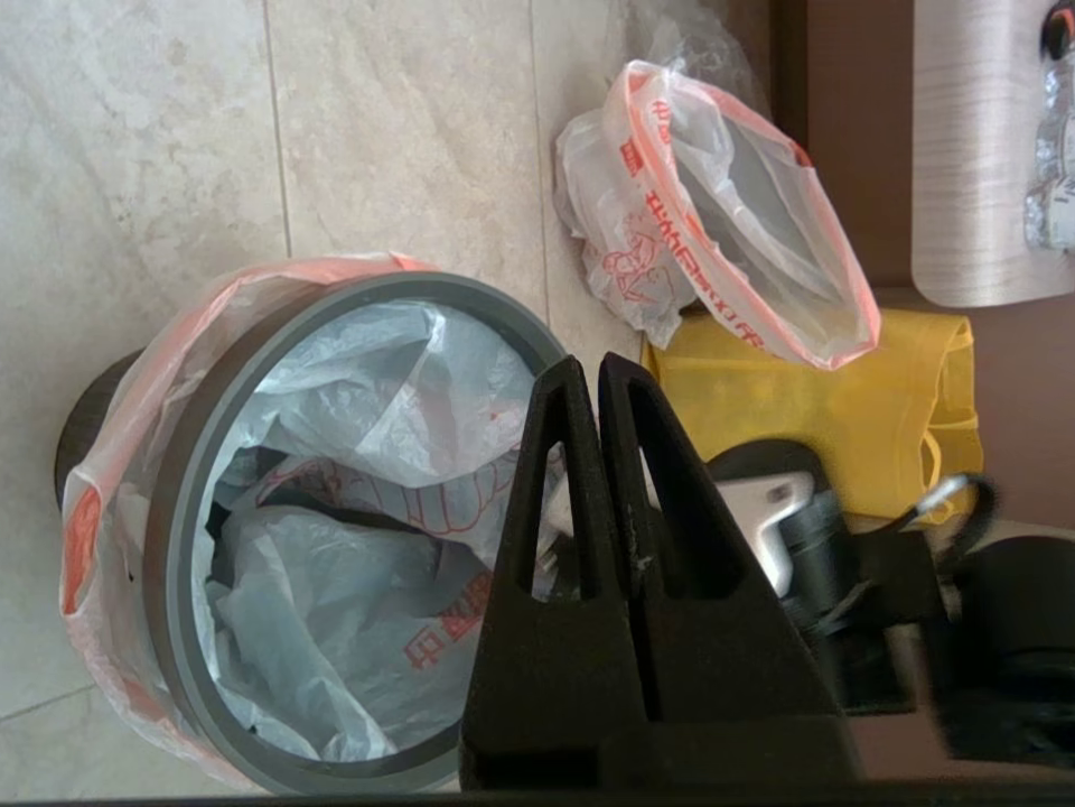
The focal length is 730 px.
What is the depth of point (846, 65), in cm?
105.9
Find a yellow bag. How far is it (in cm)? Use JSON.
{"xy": [882, 413], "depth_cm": 74.5}
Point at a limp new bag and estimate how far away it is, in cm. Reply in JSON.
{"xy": [693, 203], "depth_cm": 75.9}
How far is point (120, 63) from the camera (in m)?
0.513
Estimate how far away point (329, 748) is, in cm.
33.9
